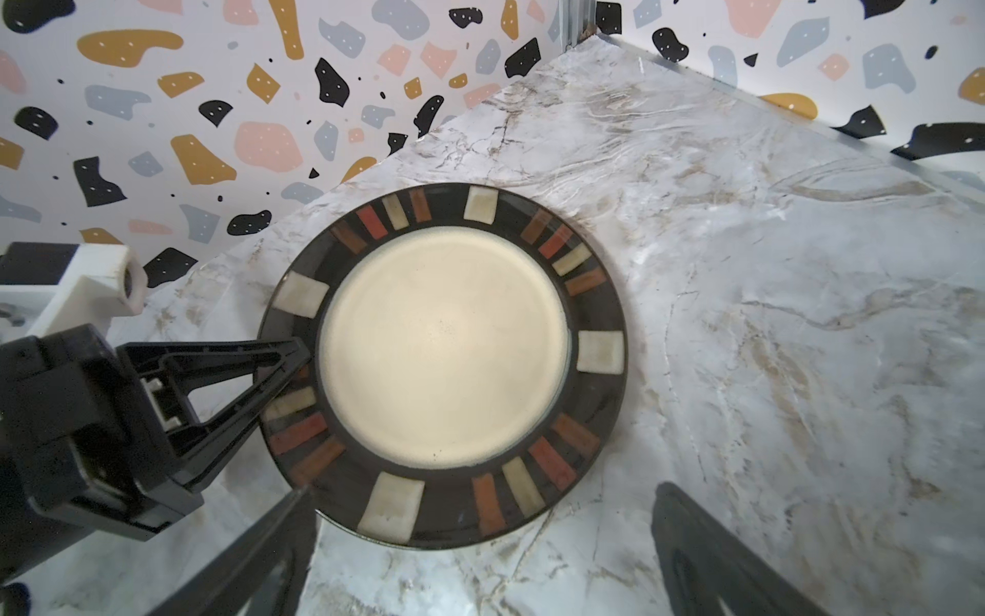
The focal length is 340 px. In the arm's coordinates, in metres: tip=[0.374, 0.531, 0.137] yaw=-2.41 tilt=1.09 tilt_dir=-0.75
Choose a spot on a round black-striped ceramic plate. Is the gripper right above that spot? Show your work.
Round black-striped ceramic plate: pixel (401, 505)
Where the gripper would land: (516, 531)
Offset right in the picture ≈ -0.057 m
Offset up in the picture ≈ 0.010 m
Picture right, in the arm's axes = (cos(yaw), sin(yaw)) = (cos(-2.41), sin(-2.41)) = (-0.744, -0.668)
Picture up, in the arm's axes = (-sin(yaw), cos(yaw)) = (0.668, -0.744)
Move = offset right × picture right + offset up × picture up = -0.057 × (-0.744, -0.668) + 0.010 × (0.668, -0.744) = (0.049, 0.031) m
Target = tip + move = (0.374, 0.531) + (0.049, 0.031) = (0.423, 0.562) m
Length of the move = √(0.049² + 0.031²) = 0.058 m
Lined up (within 0.02 m)? 0.058 ≥ 0.02, so no
